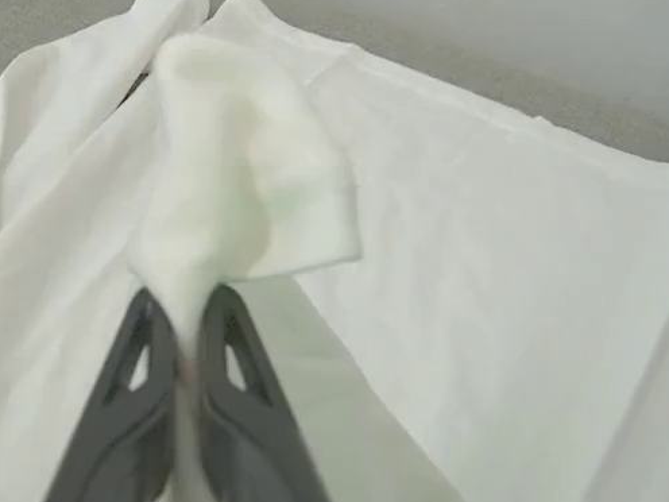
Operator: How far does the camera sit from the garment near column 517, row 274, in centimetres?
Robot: 32.1 cm
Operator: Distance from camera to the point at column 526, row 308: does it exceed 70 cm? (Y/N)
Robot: N
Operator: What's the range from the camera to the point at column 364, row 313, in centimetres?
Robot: 29.9 cm
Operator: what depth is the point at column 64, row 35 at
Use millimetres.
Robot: 404 mm
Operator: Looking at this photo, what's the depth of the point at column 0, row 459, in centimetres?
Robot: 24.6 cm
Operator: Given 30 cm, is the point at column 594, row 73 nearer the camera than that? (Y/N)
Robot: N
